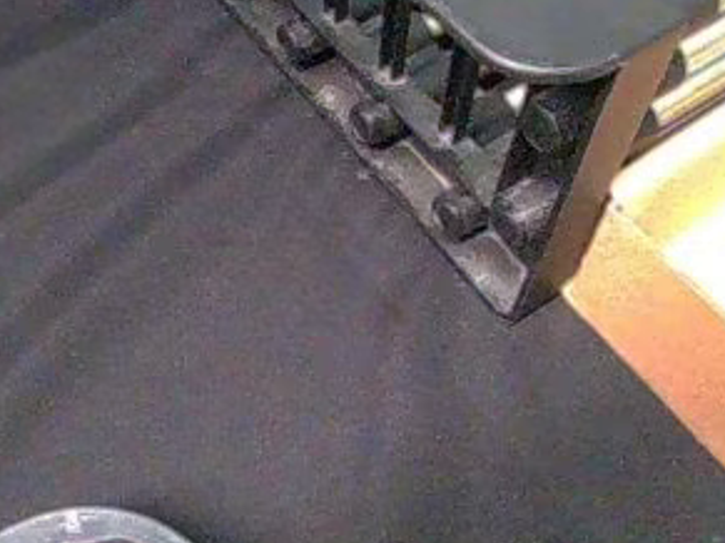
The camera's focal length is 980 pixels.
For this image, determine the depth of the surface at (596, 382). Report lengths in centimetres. 21.3 cm.
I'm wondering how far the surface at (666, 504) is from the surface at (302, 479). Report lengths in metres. 0.072 m.
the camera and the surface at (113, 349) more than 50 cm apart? No.
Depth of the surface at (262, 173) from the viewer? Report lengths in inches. 9.4 in.
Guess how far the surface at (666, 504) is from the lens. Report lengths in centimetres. 20.0 cm.
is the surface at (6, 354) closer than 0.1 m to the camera No.
